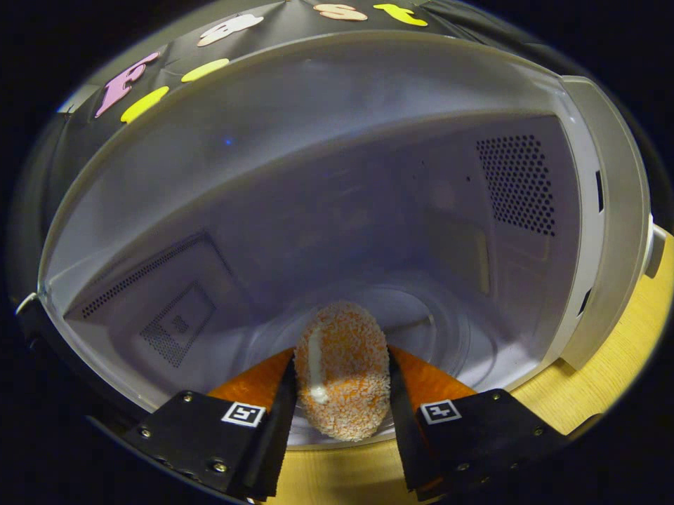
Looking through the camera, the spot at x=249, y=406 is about 6 centimetres away.
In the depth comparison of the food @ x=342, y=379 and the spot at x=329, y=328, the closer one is the food @ x=342, y=379.
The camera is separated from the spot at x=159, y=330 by 15 centimetres.
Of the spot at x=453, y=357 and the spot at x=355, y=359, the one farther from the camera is the spot at x=453, y=357.
